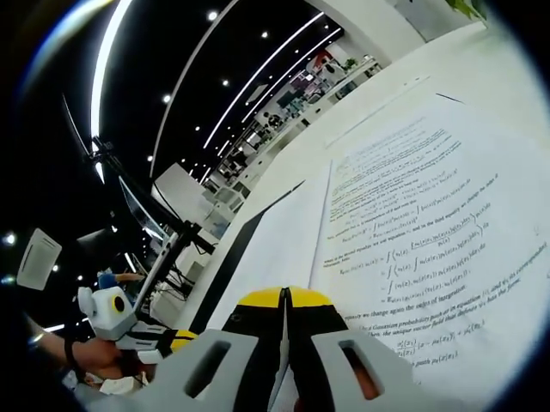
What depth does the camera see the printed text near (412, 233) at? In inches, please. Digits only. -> 3.2
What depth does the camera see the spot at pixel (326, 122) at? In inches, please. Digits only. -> 23.0
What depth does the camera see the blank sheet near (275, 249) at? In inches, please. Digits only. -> 8.6
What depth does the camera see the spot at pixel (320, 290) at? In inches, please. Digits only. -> 4.4
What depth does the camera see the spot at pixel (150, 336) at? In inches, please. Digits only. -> 6.0
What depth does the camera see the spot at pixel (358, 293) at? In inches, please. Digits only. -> 3.4
